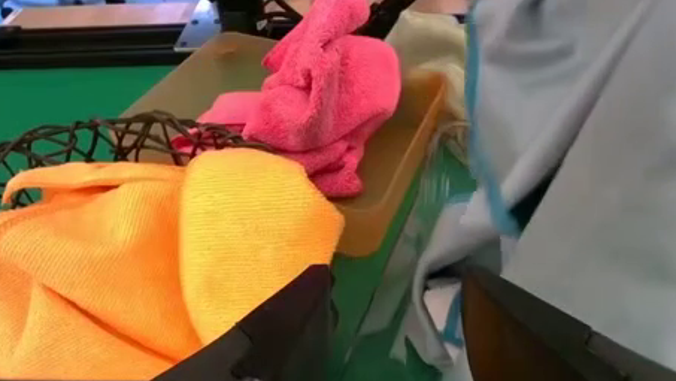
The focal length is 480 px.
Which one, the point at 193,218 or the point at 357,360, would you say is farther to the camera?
the point at 357,360

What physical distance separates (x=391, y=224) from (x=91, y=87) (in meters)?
0.413

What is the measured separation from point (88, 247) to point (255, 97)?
23.3cm

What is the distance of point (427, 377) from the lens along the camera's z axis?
320mm

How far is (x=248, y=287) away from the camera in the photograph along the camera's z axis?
0.253m

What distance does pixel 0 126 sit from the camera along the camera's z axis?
0.540 metres

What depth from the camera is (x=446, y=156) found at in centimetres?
46.2

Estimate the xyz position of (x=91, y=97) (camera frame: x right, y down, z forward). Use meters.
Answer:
(-0.289, -0.108, 0.567)

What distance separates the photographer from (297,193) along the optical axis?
25.8 centimetres

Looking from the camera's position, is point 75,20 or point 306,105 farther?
point 75,20

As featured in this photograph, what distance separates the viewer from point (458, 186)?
0.436 metres

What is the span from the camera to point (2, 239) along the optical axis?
0.772 feet

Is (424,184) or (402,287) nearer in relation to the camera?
(402,287)

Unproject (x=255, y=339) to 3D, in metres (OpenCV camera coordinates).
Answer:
(-0.012, 0.021, 0.068)

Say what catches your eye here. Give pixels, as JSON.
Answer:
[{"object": "tan tray", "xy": [376, 183]}, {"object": "light blue towel", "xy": [600, 124]}]

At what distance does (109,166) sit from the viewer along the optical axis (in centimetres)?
29.7

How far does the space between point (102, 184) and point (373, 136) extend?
0.267m

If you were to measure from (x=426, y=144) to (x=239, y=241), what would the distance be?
23.8 centimetres
